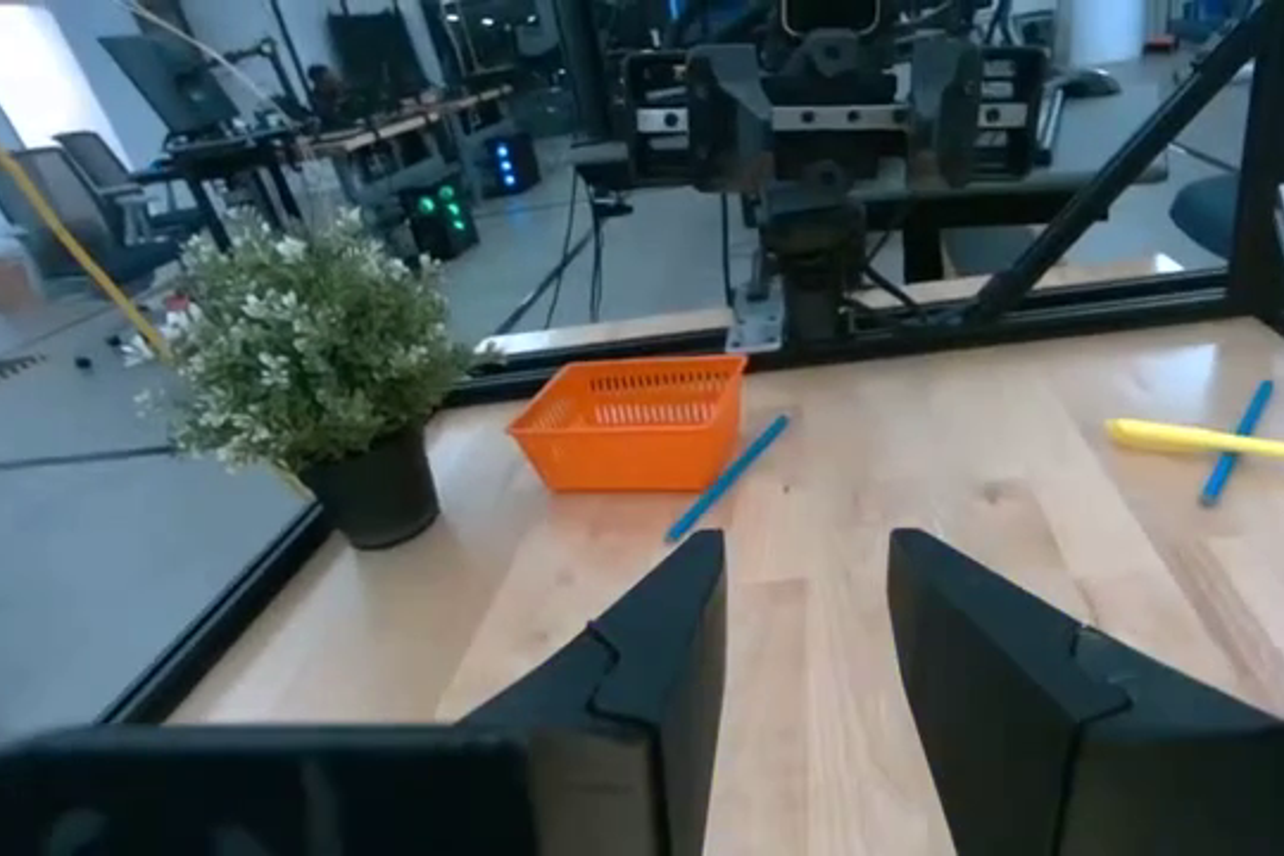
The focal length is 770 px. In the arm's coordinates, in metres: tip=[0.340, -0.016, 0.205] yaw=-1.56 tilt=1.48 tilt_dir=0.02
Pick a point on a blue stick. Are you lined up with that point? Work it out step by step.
Blue stick: pixel (731, 476)
Spot straight below the gripper: below the image
Gap right in the image: about -0.048 m
Gap up in the image: about 0.386 m
Image right, in the arm's axes = (cos(yaw), sin(yaw)) = (cos(-1.56), sin(-1.56)) = (0.011, -1.000)
Image up, in the arm's axes = (-sin(yaw), cos(yaw)) = (1.000, 0.011)
Move = gap right * image right + gap up * image up = -0.048 * (0.011, -1.000) + 0.386 * (1.000, 0.011) = (0.385, 0.052) m
Goal = tip + move = (0.340, -0.016) + (0.385, 0.052) = (0.725, 0.036) m
Length of the move = sqrt(0.385^2 + 0.052^2) = 0.388 m
Lined up (within 0.02 m)? 0.388 >= 0.02, so no
